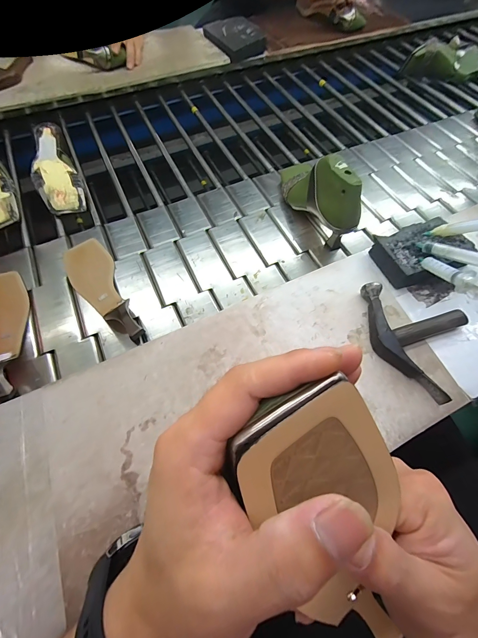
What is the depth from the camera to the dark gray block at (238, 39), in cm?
83.2
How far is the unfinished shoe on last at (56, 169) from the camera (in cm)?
59.8
